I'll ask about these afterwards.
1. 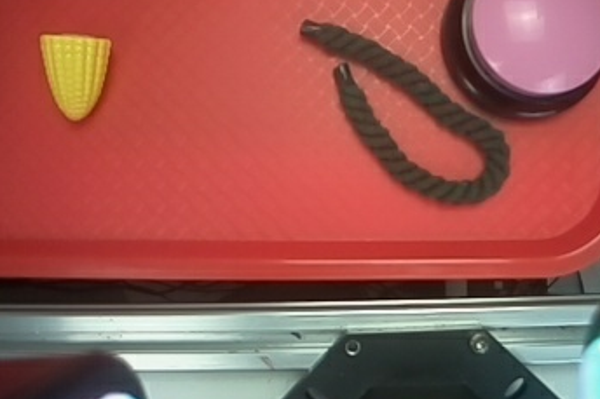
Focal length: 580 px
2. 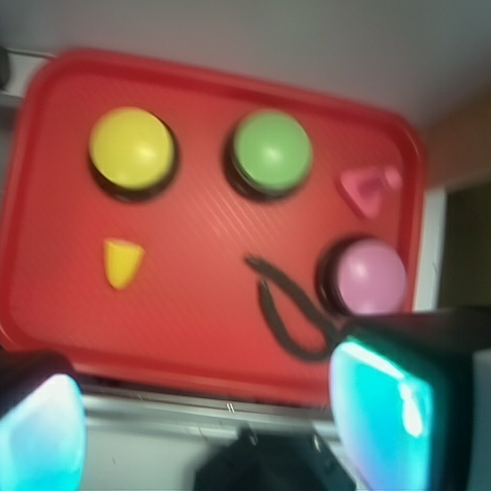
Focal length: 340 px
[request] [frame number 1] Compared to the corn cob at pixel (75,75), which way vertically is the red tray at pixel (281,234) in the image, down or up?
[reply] down
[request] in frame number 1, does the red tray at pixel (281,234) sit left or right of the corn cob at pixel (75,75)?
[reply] right
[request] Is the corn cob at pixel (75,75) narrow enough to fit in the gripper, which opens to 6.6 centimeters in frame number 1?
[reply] yes
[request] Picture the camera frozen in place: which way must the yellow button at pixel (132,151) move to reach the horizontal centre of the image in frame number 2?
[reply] right
